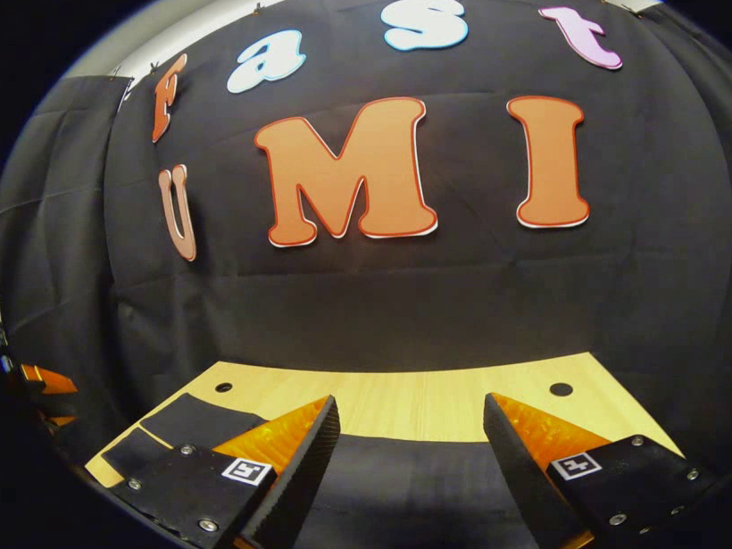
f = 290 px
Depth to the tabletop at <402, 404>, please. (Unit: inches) Around 21.0 in.
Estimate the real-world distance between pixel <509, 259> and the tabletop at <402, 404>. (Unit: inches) Around 15.7 in.
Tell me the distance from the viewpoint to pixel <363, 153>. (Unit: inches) Around 18.2 in.
